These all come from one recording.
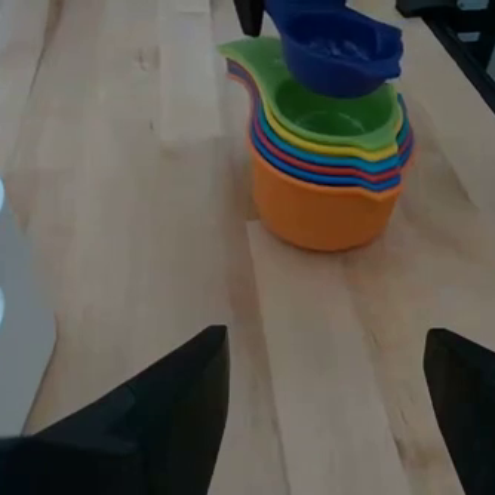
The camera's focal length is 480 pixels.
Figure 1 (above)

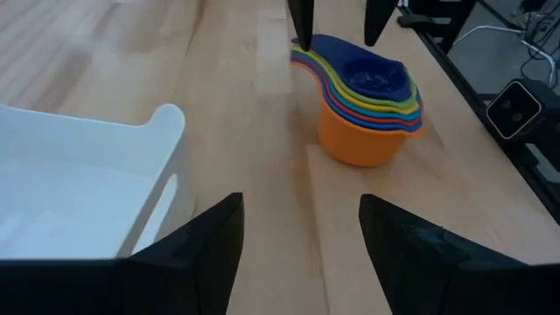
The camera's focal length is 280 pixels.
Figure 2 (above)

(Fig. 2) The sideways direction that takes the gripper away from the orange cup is left.
